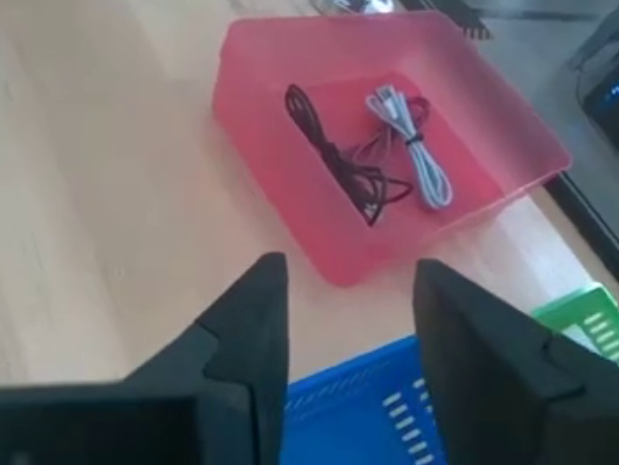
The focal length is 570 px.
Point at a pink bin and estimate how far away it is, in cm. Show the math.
Pixel: (337, 55)
Edges: (315, 18), (449, 226)
Apparent span = √((449 - 315)² + (226 - 18)²) = 247 px
True span ≈ 19.3 cm
Depth = focal length · true span / apparent span = 570 · 19.3 / 247 = 44.5 cm
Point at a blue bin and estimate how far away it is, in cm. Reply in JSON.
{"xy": [362, 443], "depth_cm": 30.8}
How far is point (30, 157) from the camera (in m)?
0.326
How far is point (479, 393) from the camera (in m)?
0.075
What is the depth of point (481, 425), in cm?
7.5
